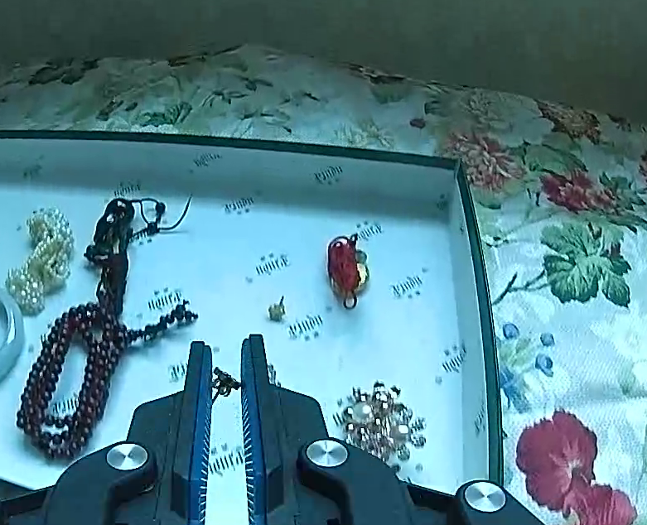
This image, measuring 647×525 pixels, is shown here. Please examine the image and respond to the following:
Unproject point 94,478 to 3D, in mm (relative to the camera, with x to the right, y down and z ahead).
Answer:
(-35, 35, 69)

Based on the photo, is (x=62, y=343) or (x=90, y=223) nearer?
(x=62, y=343)

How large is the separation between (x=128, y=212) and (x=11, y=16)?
14.80 inches

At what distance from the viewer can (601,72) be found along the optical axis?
485mm

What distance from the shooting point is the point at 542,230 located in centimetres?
30.6

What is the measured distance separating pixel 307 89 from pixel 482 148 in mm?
148

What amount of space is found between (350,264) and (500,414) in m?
0.108

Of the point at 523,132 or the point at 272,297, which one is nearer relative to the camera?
the point at 272,297

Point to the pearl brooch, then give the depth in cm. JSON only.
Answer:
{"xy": [379, 422], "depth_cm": 20.3}

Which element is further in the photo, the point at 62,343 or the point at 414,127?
the point at 414,127

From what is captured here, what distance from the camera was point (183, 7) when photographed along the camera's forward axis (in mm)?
458

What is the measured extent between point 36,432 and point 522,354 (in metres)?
0.236

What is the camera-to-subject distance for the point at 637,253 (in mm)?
299

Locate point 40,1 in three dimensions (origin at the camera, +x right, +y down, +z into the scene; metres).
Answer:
(-0.298, -0.286, 0.436)

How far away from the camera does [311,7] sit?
1.517 ft

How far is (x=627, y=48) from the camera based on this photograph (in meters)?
0.457

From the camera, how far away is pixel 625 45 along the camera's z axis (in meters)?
0.456

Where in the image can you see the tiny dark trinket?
(224, 382)

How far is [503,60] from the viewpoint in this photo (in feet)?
1.613
